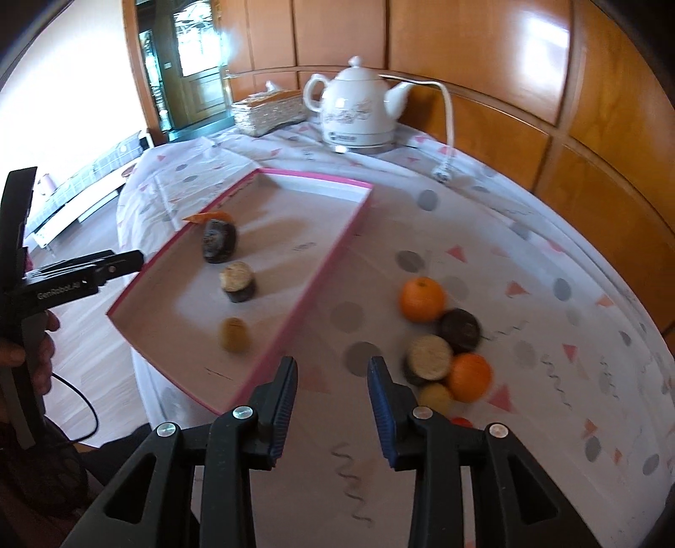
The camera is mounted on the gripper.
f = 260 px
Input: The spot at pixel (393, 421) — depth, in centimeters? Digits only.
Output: 7.3
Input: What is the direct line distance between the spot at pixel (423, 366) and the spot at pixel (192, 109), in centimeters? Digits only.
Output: 460.3
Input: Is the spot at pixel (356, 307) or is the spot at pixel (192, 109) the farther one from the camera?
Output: spot at pixel (192, 109)
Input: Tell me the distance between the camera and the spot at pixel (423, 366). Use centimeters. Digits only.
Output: 17.4
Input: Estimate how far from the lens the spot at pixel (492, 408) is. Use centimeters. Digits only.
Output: 17.2
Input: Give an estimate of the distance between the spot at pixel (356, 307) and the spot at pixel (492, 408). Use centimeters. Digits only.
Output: 15.3
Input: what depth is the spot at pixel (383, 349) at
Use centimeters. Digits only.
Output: 20.7
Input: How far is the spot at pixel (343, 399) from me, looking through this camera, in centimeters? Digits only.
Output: 18.3
